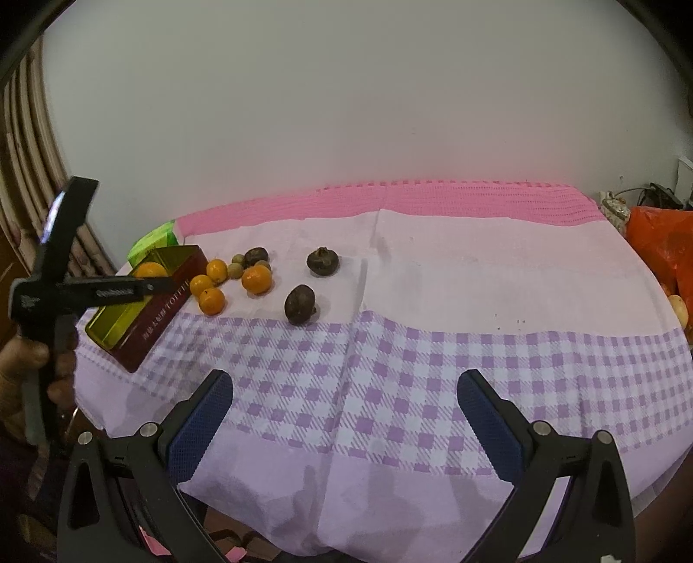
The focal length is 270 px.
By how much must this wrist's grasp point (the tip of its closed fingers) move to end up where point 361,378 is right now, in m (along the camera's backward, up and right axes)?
(-0.106, -0.041, 0.014)

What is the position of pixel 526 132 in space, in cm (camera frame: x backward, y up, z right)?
(-39.4, 34.8, 39.2)

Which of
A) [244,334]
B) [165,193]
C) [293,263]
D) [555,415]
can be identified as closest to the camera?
[555,415]

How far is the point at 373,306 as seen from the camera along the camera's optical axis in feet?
0.970

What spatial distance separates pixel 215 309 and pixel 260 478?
0.232 m

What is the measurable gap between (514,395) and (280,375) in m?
0.230

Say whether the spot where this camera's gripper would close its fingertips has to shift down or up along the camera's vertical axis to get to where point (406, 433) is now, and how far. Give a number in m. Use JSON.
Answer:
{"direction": "down", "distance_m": 0.078}

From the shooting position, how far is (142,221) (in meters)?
0.761

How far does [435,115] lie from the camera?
0.432 m

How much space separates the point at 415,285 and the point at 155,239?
1.777 feet

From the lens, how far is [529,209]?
412 millimetres

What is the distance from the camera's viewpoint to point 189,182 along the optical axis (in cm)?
63.3

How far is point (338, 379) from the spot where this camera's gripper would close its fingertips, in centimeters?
12.5

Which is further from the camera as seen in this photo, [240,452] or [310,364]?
[310,364]

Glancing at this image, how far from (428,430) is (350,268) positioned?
9.26 inches

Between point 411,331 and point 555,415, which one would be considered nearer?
point 555,415

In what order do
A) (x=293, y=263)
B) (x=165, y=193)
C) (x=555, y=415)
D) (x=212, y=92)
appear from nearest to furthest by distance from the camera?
(x=555, y=415) → (x=293, y=263) → (x=212, y=92) → (x=165, y=193)

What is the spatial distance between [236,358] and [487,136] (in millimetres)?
607

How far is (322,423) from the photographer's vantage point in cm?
21.6

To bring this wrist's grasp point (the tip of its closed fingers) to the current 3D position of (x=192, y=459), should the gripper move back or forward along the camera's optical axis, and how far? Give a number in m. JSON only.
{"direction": "back", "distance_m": 0.064}

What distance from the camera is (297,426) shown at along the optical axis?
0.216 m

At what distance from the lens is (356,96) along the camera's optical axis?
43.4 cm

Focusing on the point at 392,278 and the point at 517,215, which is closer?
the point at 392,278

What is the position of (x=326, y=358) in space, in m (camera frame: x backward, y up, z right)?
(-0.266, -0.066, -0.018)

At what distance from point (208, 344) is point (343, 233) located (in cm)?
27.2

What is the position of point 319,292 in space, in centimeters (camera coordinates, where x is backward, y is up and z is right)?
(-33.9, 0.1, -3.2)

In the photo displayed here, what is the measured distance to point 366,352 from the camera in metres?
0.254
